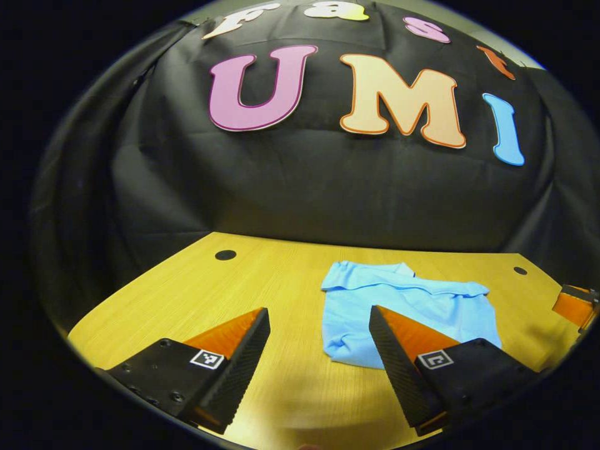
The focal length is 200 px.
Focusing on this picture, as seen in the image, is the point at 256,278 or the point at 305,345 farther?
the point at 256,278

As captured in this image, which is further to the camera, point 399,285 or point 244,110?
point 244,110

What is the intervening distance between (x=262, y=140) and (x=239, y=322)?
0.47 metres

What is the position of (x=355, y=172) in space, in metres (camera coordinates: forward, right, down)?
(0.450, 0.130, -0.143)

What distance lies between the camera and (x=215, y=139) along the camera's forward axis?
476 millimetres

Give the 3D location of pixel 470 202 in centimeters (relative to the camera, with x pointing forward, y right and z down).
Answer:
(40.0, 46.6, -7.5)

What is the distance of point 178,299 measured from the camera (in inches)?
11.33

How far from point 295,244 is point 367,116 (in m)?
0.42

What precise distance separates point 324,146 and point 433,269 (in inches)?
16.89

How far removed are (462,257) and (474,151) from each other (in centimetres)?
34.8

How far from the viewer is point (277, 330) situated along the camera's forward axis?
243 mm

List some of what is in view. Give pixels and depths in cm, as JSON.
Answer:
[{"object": "table", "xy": [273, 294], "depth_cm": 33.1}, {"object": "shirt", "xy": [407, 307], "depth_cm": 26.8}]

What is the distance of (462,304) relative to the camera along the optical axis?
24.3 centimetres

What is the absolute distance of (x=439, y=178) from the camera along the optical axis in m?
0.40

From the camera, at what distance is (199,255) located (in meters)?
0.46

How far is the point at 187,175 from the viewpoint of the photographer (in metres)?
0.54

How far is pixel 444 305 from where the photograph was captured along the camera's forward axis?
0.26 metres

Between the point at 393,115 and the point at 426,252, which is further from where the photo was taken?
the point at 426,252
